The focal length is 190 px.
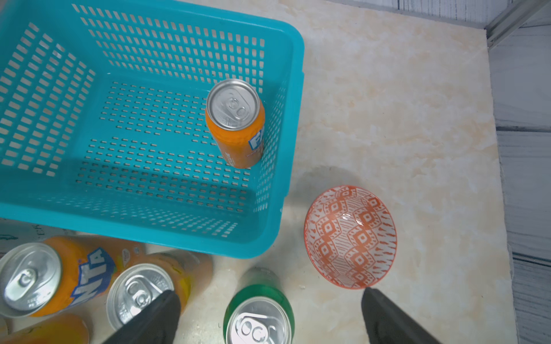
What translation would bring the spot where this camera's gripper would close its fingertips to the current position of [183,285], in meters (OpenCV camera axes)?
(-0.081, 0.036, 0.080)

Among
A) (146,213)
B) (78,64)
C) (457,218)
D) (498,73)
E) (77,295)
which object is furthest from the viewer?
(498,73)

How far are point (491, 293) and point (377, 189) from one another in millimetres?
214

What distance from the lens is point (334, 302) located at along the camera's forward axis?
27.1 centimetres

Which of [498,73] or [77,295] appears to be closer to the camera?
[77,295]

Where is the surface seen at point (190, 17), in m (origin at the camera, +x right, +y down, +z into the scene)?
(-0.101, -0.191, 0.238)

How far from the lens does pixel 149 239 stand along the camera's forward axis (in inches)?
7.05

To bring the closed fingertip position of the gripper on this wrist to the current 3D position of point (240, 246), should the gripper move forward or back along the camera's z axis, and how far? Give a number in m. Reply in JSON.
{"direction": "forward", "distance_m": 0.087}

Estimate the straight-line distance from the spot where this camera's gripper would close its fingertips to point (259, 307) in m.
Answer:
0.086

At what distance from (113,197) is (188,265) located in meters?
0.177

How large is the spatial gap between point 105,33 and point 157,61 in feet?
0.218

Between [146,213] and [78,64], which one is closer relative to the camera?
[146,213]

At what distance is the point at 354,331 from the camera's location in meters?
0.265

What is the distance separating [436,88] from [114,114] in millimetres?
558

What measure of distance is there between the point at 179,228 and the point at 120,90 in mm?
272

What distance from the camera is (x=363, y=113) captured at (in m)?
0.333

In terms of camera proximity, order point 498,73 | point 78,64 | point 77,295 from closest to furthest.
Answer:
point 77,295, point 78,64, point 498,73

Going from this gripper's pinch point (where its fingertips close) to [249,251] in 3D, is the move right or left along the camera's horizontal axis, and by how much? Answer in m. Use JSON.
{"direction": "left", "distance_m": 0.021}

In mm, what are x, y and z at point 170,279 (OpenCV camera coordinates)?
(-87, 77, 165)

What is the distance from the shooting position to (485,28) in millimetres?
384

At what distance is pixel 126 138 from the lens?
11.86 inches

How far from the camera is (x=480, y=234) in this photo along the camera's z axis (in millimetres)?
301

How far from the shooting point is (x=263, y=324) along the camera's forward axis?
16.2 centimetres

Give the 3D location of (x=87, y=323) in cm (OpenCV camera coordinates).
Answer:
(-24.4, 17.3, 25.3)

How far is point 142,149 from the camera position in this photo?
302mm

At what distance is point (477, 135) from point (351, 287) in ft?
1.131
